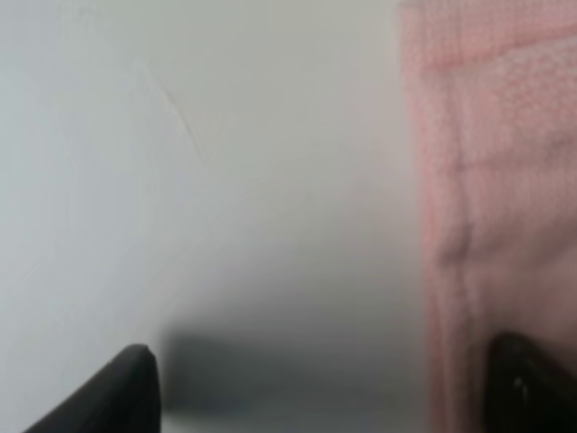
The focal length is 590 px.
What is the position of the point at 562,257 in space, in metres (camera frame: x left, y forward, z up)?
(-0.048, 0.103, -0.007)

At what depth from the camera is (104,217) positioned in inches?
4.24

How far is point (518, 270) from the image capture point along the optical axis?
0.104 metres

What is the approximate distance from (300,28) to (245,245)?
0.128 feet

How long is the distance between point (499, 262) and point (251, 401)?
0.175ft

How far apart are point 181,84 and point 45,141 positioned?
0.026 metres

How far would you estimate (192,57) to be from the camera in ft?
0.332

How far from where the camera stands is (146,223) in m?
0.108

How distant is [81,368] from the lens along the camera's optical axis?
115 millimetres

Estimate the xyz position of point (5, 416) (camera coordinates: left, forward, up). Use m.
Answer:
(0.056, 0.118, -0.040)

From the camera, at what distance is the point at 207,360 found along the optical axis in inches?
4.45

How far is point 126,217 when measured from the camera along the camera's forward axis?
0.108 metres

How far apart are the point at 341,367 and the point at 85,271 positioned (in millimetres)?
51

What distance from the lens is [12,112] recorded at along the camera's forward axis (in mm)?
104
